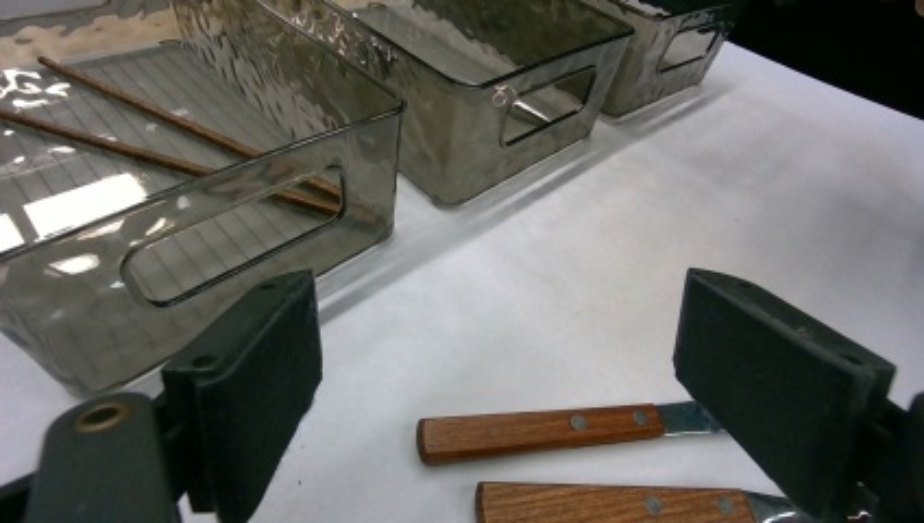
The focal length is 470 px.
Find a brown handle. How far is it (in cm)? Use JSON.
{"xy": [456, 439], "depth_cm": 17.2}
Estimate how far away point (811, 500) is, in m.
0.070
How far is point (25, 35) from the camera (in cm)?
29.6
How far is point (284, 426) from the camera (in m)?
0.079
